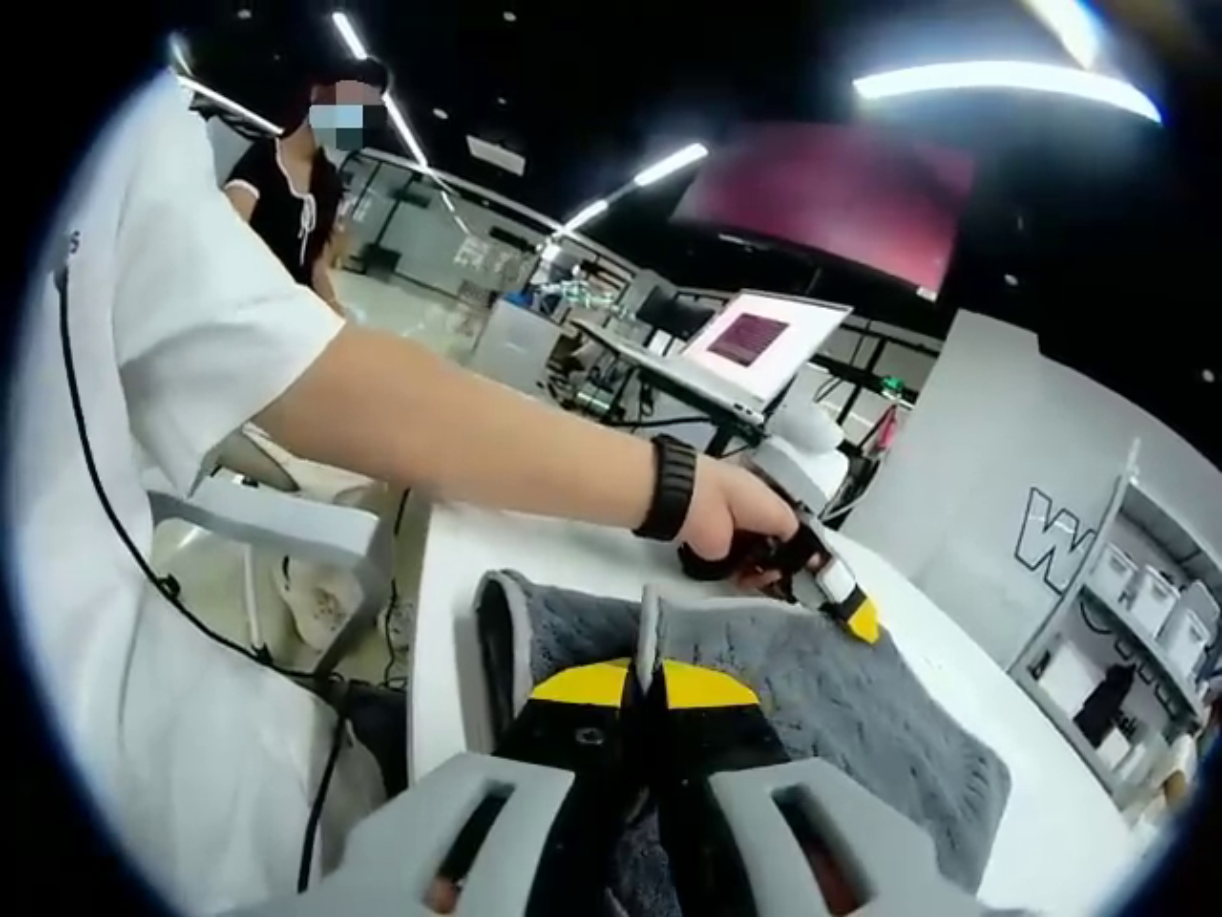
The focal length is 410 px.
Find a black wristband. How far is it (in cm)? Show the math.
Location: (673, 457)
Edges: (658, 539), (678, 441)
Span in pixels = √((678 − 658)² + (539 − 441)²) = 100 px
Real span ≈ 6.1 cm
Distance from the camera = focal length × real span ÷ span in pixels = 410 × 6.1 ÷ 100 = 25.0 cm
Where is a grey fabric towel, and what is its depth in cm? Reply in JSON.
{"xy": [842, 698], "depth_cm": 19.7}
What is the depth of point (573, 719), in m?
0.076
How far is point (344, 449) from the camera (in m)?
0.174
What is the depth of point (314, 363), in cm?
15.0
